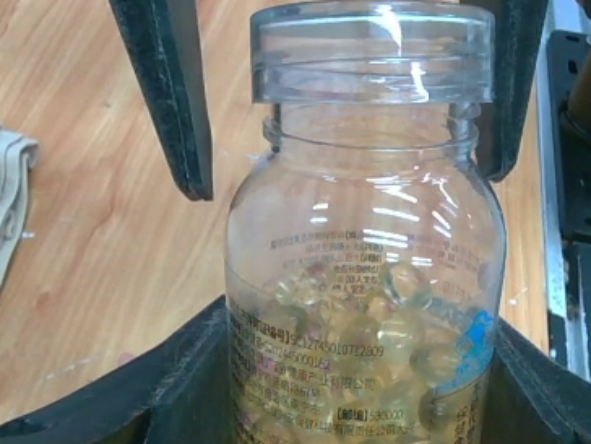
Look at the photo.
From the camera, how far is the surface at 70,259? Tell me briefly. 34.7 cm or so.
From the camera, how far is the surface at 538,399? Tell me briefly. 8.7 cm or so.
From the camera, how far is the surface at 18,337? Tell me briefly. 31.9 cm or so.
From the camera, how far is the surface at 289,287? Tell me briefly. 9.8 cm or so.
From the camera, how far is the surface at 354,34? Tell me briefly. 8.6 cm or so.
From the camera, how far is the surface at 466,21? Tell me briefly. 8.8 cm or so.
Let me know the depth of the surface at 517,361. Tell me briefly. About 10.3 cm.
